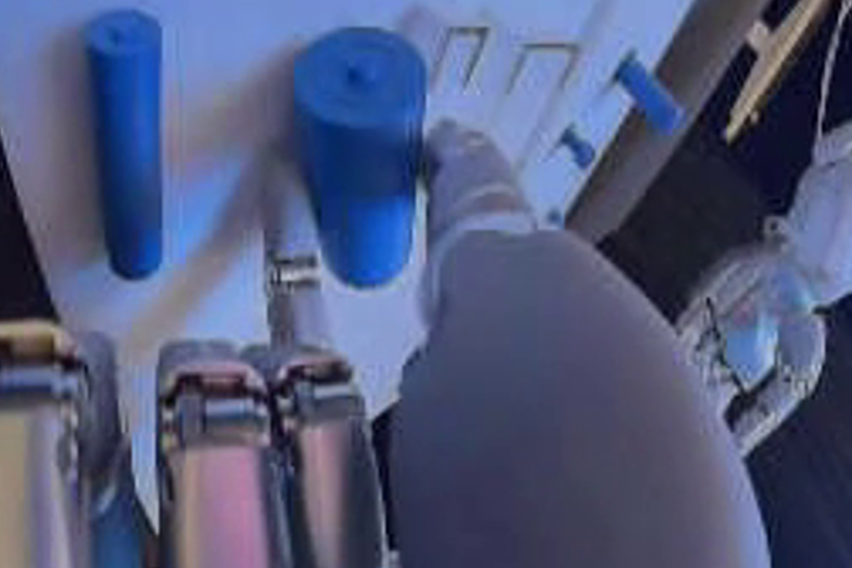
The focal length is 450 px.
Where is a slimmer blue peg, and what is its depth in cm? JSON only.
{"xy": [130, 140], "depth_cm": 7.5}
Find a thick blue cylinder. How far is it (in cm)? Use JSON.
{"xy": [360, 147], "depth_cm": 10.3}
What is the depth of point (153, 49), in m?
0.069
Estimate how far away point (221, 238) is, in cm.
13.2
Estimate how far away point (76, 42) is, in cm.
6.9
